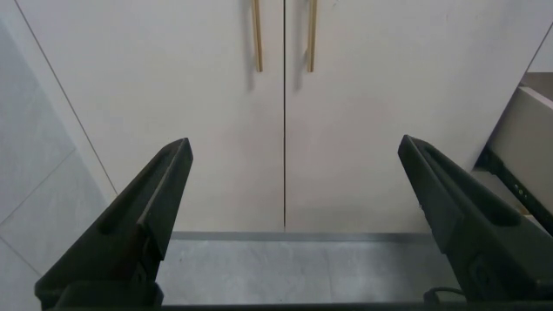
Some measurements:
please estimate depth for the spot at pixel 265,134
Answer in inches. 22.1 in
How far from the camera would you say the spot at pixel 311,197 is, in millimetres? 668 mm
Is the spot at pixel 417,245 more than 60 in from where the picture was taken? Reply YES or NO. NO
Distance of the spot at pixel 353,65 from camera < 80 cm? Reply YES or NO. YES
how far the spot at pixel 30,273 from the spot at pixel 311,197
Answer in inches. 22.0 in
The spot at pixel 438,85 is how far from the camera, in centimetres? 49.1 cm
